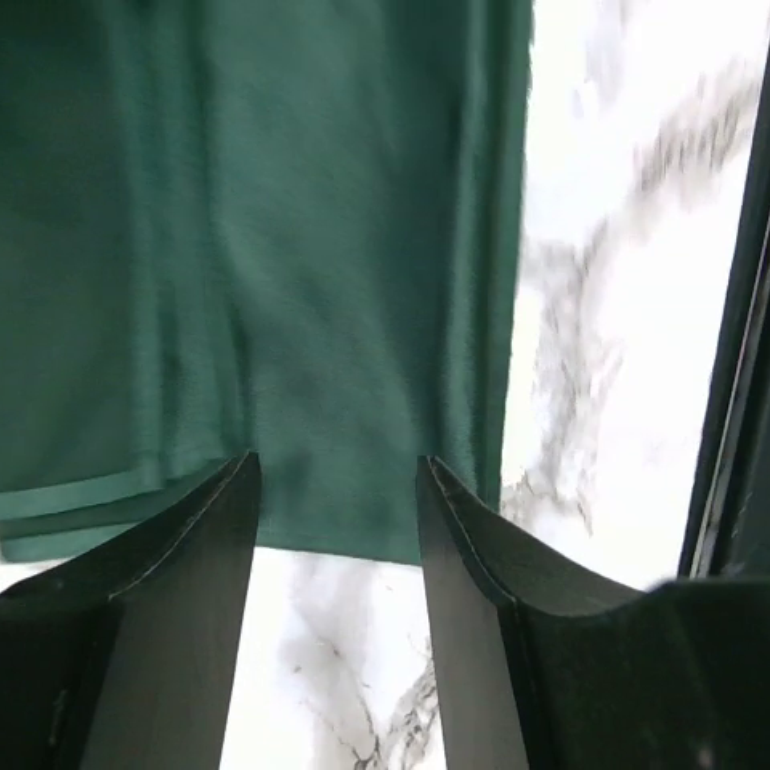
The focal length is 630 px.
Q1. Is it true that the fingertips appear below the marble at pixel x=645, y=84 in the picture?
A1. Yes.

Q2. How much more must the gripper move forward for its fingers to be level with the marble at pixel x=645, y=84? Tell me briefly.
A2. Close to 0.101 m.

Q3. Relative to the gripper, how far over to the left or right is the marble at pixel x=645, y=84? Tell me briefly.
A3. It's 0.087 m to the right.

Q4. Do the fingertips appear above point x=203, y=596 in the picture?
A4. Yes.

